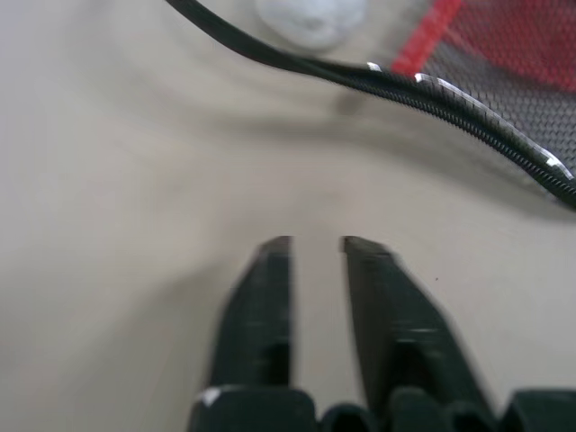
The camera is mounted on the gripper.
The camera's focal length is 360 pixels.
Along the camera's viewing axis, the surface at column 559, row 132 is 14.6 cm out.
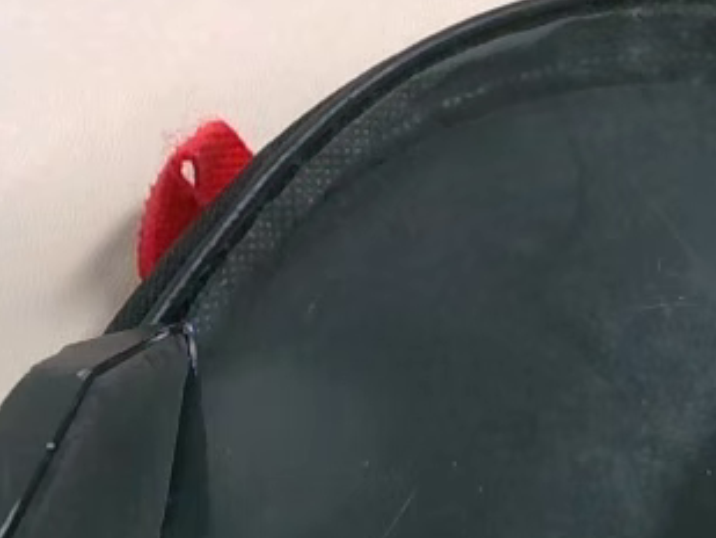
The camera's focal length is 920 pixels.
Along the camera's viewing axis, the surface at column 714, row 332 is 10.6 cm out.
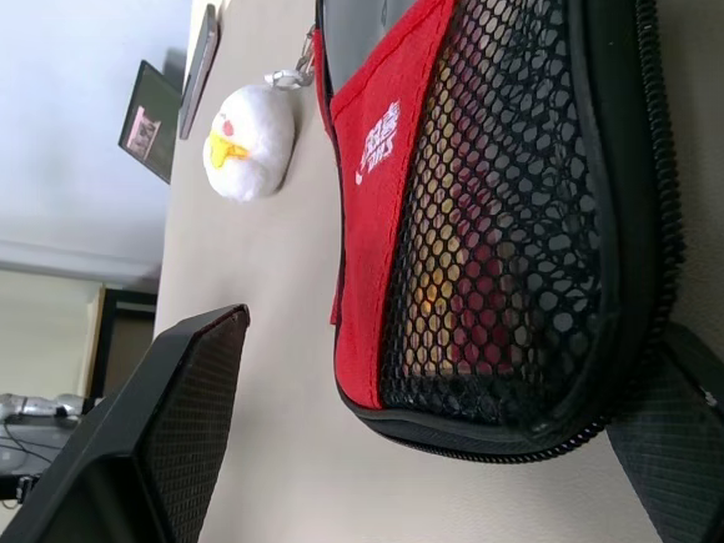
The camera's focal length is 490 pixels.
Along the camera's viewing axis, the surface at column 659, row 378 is 7.4 cm out.
